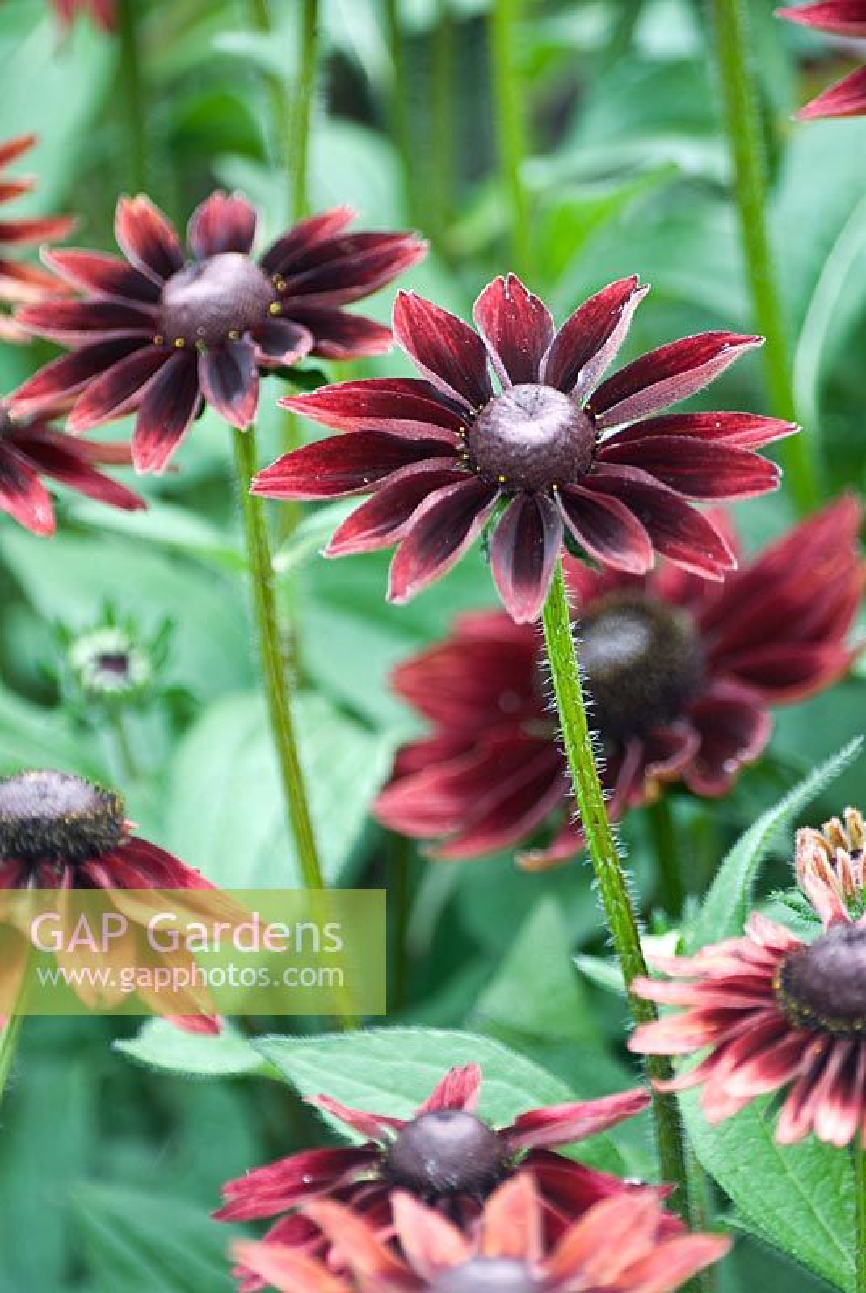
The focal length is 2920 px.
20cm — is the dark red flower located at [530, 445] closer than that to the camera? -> no
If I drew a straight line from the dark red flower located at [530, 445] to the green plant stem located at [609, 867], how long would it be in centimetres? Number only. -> 5.8
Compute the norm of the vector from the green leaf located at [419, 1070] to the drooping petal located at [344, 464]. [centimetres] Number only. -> 8.4
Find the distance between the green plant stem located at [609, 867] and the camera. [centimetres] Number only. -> 38.7
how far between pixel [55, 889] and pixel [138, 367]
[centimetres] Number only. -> 8.0
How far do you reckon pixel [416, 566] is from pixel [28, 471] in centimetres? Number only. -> 8.7
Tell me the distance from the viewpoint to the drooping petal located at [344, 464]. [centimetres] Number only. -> 38.1
